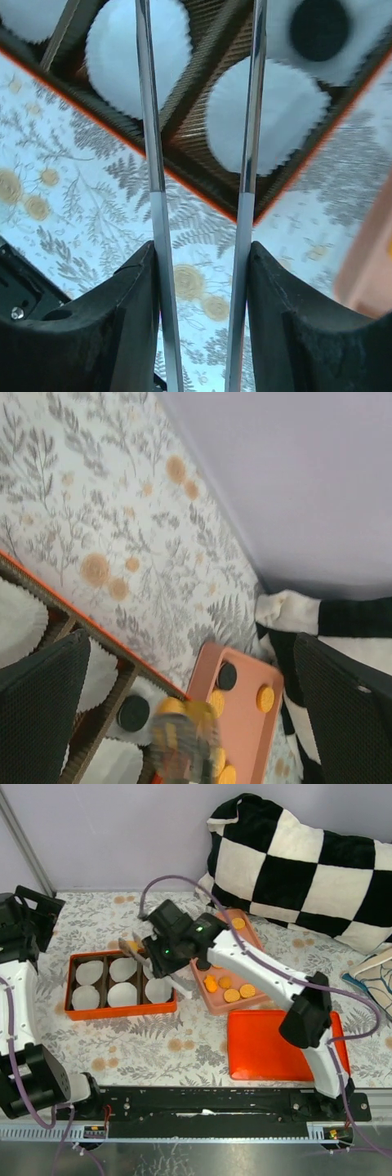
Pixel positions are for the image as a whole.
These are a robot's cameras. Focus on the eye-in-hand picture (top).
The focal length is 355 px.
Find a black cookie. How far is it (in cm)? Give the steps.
Position in the image: (318, 29)
Opposite edges: (289, 31), (349, 31)
Apparent span = 349 − 289 = 60 px
Physical span ≈ 4.2 cm
Distance from the camera = focal length × physical span ÷ apparent span = 355 × 4.2 ÷ 60 = 24.9 cm
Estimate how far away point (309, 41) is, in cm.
26.3
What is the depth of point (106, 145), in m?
0.336
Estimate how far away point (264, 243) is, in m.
0.327
